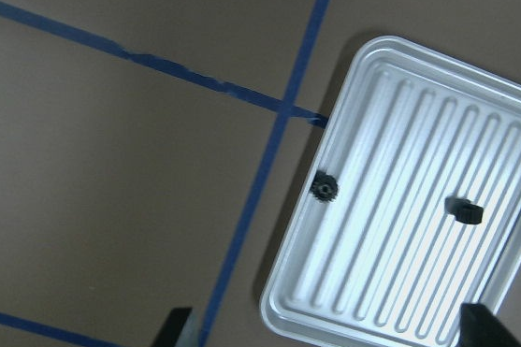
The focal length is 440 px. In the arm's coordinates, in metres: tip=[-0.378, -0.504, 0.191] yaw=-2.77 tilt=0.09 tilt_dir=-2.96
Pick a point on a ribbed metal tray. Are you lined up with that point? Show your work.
Ribbed metal tray: pixel (375, 271)
Where the gripper would land: (287, 199)
Gap right in the picture ~ 0.074 m
Gap up in the picture ~ -0.067 m
Picture right, in the arm's axes = (cos(yaw), sin(yaw)) = (cos(-2.77), sin(-2.77)) = (-0.932, -0.363)
Picture up, in the arm's axes = (-sin(yaw), cos(yaw)) = (0.363, -0.932)
Move = gap right * picture right + gap up * picture up = 0.074 * (-0.932, -0.363) + (-0.067) * (0.363, -0.932) = (-0.093, 0.036) m
Goal = tip + move = (-0.378, -0.504) + (-0.093, 0.036) = (-0.471, -0.468) m
Distance to move = sqrt((-0.093)**2 + 0.036**2) = 0.100 m
Lined up (within 0.02 m)? 0.100 >= 0.02, so no
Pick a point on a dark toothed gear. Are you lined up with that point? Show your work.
Dark toothed gear: pixel (325, 187)
Where the gripper would land: (287, 199)
Gap right in the picture ~ 0.029 m
Gap up in the picture ~ 0.011 m
Picture right, in the arm's axes = (cos(yaw), sin(yaw)) = (cos(-2.77), sin(-2.77)) = (-0.932, -0.363)
Picture up, in the arm's axes = (-sin(yaw), cos(yaw)) = (0.363, -0.932)
Move = gap right * picture right + gap up * picture up = 0.029 * (-0.932, -0.363) + 0.011 * (0.363, -0.932) = (-0.023, -0.021) m
Goal = tip + move = (-0.378, -0.504) + (-0.023, -0.021) = (-0.401, -0.525) m
Distance to move = sqrt((-0.023)**2 + (-0.021)**2) = 0.031 m
Lined up (within 0.02 m)? 0.031 >= 0.02, so no
